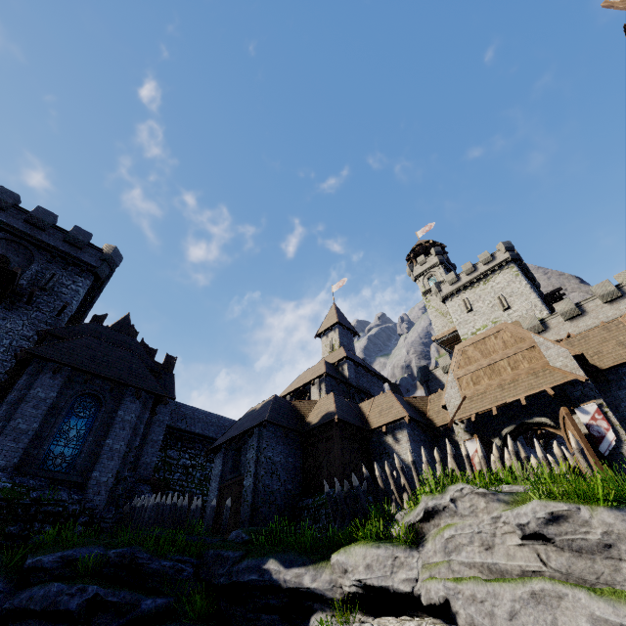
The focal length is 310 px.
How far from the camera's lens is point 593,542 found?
625 centimetres

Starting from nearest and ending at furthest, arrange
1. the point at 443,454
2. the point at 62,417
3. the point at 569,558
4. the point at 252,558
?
the point at 569,558, the point at 252,558, the point at 62,417, the point at 443,454

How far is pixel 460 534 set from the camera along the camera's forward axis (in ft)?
25.4

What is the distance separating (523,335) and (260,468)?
632 inches

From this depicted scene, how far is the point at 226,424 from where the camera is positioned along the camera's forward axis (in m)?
34.2

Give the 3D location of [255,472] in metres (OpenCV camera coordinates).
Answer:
(-3.25, 9.09, 17.78)

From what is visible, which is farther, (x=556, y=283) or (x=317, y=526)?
(x=556, y=283)

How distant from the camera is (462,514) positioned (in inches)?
317

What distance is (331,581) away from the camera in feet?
29.6

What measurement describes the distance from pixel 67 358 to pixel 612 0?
3686 centimetres

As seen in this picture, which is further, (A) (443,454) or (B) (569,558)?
(A) (443,454)

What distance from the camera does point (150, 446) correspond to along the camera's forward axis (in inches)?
874

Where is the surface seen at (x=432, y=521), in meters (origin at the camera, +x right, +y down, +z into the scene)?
(3.25, 5.67, 8.50)

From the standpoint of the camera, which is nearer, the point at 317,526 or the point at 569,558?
the point at 569,558

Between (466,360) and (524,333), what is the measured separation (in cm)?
331

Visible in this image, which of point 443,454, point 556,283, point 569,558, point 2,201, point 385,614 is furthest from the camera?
point 556,283

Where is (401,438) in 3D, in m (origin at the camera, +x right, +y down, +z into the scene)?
(5.33, 7.57, 18.86)

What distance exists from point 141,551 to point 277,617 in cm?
499

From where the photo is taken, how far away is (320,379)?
1063 inches

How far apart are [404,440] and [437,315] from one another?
34.1 metres

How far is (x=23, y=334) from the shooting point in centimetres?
2030

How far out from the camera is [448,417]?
59.2ft

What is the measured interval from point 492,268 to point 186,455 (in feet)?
141
